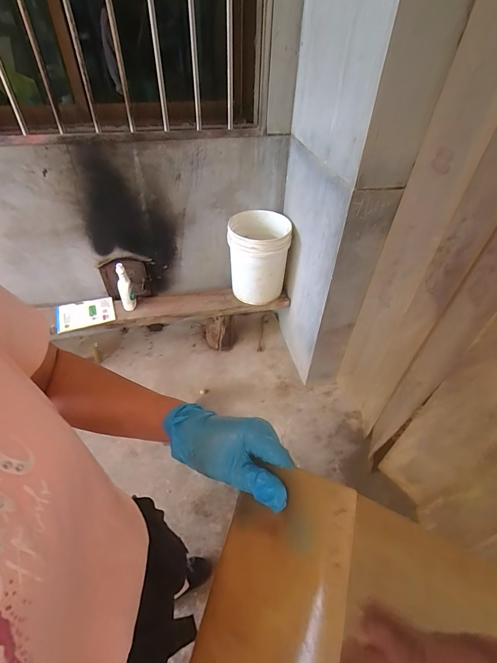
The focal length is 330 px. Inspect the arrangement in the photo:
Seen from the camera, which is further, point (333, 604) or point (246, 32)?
point (246, 32)

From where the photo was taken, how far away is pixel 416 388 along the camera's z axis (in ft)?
3.698

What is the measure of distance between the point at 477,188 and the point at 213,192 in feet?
3.977

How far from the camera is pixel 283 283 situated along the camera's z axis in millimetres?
1699

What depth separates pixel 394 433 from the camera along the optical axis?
1237 mm

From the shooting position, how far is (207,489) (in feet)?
4.488

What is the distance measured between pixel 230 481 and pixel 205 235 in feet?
5.383

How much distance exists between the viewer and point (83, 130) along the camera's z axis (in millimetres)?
1325

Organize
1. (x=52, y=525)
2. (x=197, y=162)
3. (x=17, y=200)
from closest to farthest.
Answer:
1. (x=52, y=525)
2. (x=17, y=200)
3. (x=197, y=162)

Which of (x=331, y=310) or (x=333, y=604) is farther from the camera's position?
(x=331, y=310)

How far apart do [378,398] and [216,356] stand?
0.903 m

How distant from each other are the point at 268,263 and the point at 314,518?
54.41 inches

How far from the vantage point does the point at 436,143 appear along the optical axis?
0.888 metres

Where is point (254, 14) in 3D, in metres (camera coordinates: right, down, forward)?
(0.021, -1.173, 1.230)

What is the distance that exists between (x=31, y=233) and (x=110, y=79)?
723 mm

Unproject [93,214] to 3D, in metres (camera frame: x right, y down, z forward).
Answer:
(-0.731, -0.552, 1.569)

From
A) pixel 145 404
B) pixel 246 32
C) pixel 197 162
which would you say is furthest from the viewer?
pixel 197 162

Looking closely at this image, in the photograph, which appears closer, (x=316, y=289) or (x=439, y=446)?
(x=439, y=446)

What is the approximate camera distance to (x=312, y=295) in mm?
1465

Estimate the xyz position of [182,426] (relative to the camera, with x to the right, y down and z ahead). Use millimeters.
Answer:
(-61, 89, 310)

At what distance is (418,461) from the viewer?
117.4 cm

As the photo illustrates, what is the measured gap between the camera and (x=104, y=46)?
1.271 metres

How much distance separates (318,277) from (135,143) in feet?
3.025
